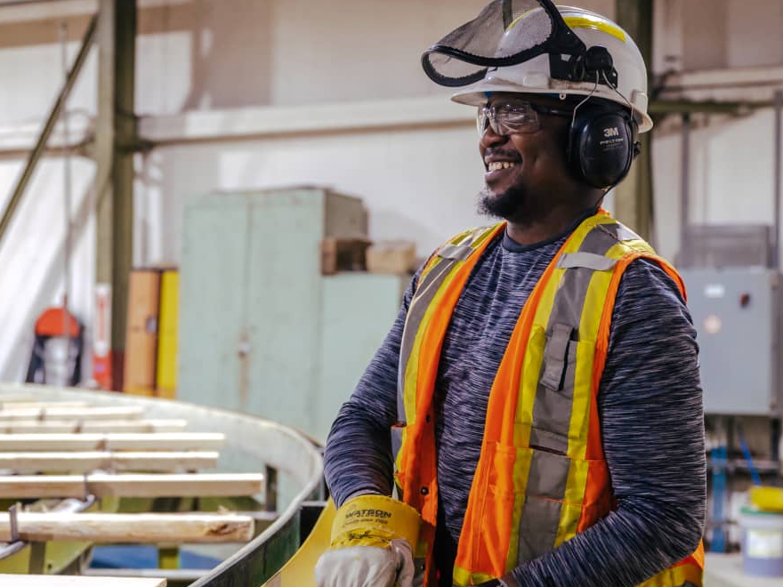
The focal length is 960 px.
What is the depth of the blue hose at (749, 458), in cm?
624.2
